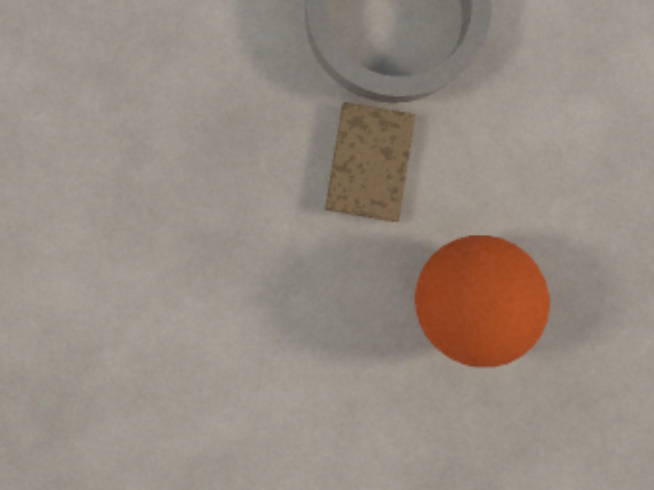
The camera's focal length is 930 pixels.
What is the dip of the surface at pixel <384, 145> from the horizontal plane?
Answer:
0 degrees
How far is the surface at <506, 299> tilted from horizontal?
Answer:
9 degrees
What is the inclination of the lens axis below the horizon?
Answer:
86 degrees
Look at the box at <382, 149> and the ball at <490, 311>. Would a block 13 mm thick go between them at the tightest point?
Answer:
Yes
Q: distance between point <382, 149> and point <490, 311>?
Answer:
107 mm
